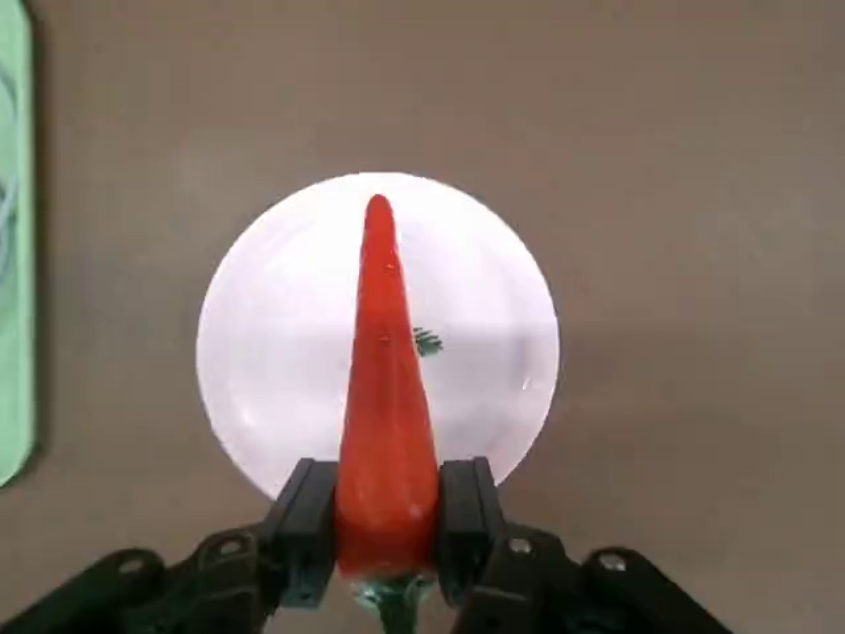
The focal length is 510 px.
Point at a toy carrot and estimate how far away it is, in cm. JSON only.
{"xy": [386, 495], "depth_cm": 11.6}
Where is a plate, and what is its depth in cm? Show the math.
Pixel: (277, 316)
Opposite edges: (196, 343), (556, 319)
Apparent span = √((556 − 196)² + (343 − 319)²) = 361 px
Actual span ≈ 18.4 cm
Depth = focal length × actual span / apparent span = 510 × 18.4 / 361 = 26.0 cm
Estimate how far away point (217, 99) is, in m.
0.263
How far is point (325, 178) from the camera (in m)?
0.271
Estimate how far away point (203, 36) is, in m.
0.261
